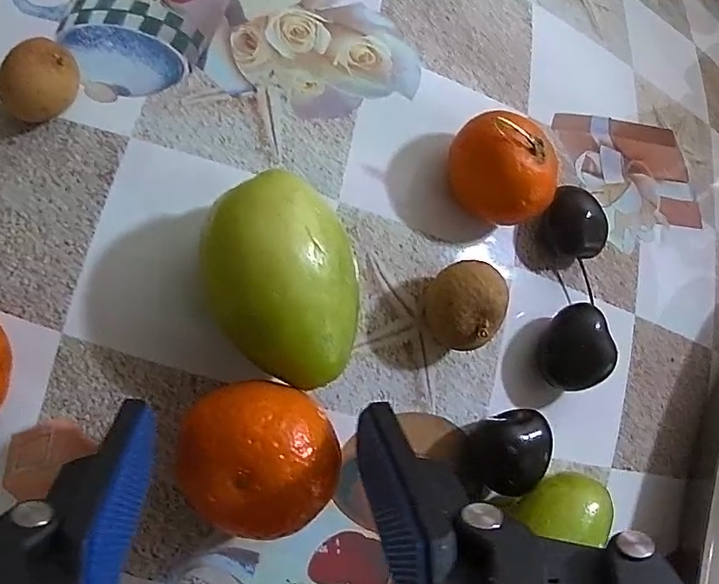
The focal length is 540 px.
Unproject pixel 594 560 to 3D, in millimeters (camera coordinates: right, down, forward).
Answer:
(42, 45, 78)

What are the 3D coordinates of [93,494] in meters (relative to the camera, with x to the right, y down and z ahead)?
(-0.043, 0.035, 0.077)

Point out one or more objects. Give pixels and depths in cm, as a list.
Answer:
- larger pale green fruit (282, 278): 11.5 cm
- orange (258, 460): 10.8 cm

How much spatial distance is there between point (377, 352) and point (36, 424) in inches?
3.89

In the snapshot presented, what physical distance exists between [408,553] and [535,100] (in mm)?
174

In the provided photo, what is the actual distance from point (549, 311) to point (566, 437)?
45mm

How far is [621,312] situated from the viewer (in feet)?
0.64

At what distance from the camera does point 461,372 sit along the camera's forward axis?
0.17 metres

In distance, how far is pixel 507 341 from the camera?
174 millimetres

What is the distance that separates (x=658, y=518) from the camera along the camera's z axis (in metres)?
0.19

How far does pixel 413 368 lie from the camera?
0.527 ft

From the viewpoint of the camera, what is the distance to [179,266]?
141 mm

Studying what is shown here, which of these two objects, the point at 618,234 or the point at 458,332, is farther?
the point at 618,234

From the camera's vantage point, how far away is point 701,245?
22.3 centimetres

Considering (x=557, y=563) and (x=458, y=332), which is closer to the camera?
(x=557, y=563)

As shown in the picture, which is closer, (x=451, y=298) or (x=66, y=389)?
(x=66, y=389)

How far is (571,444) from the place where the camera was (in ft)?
0.58

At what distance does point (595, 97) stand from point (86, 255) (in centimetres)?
20.9
